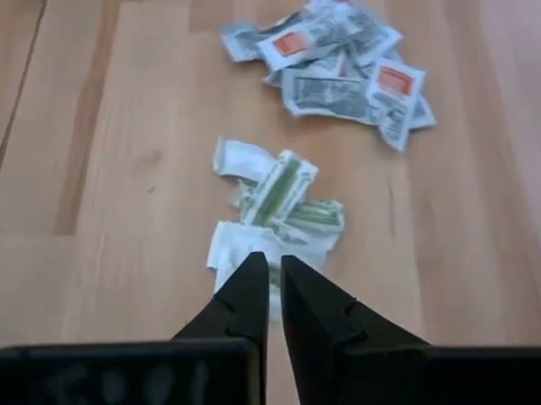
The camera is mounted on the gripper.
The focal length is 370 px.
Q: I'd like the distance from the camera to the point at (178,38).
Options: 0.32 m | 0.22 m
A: 0.22 m
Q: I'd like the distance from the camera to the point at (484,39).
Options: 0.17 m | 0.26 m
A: 0.26 m
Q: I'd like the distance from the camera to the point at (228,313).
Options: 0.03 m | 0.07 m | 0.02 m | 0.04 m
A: 0.07 m
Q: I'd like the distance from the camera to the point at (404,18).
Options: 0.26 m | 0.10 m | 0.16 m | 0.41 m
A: 0.26 m
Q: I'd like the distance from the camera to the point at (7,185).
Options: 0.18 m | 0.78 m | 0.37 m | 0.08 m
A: 0.18 m
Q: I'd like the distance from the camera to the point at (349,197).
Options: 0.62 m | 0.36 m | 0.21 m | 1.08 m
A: 0.21 m
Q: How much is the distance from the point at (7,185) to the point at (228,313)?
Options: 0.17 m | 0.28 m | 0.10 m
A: 0.17 m
